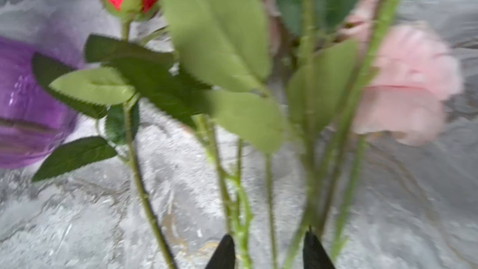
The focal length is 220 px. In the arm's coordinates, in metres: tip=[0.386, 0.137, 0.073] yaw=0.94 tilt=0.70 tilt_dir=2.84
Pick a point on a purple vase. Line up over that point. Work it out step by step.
Purple vase: at (16, 122)
Spot straight below the gripper: (291, 215)
Error right in the picture ≈ -0.209 m
Error up in the picture ≈ 0.064 m
Picture right, in the arm's axes = (cos(yaw), sin(yaw)) = (cos(0.94), sin(0.94)) = (0.590, 0.808)
Picture up, in the arm's axes = (-sin(yaw), cos(yaw)) = (-0.808, 0.590)
Move = error right × picture right + error up × picture up = -0.209 × (0.590, 0.808) + 0.064 × (-0.808, 0.590) = (-0.175, -0.131) m
New position = tip + move = (0.386, 0.137) + (-0.175, -0.131) = (0.211, 0.006) m
Distance to move = √((-0.175)² + (-0.131)²) = 0.219 m
Lined up to begin with (within 0.02 m)? 0.219 ≥ 0.02, so no
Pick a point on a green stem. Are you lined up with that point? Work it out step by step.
Green stem: at (152, 219)
Spot straight below the gripper: (291, 215)
Error right in the picture ≈ -0.113 m
Error up in the picture ≈ -0.007 m
Picture right, in the arm's axes = (cos(yaw), sin(yaw)) = (cos(0.94), sin(0.94)) = (0.590, 0.808)
Picture up, in the arm's axes = (-sin(yaw), cos(yaw)) = (-0.808, 0.590)
Move = error right × picture right + error up × picture up = -0.113 × (0.590, 0.808) + (-0.007) × (-0.808, 0.590) = (-0.061, -0.095) m
New position = tip + move = (0.386, 0.137) + (-0.061, -0.095) = (0.325, 0.042) m
Distance to move = √((-0.061)² + (-0.095)²) = 0.113 m
Lined up (within 0.02 m)? 0.113 ≥ 0.02, so no
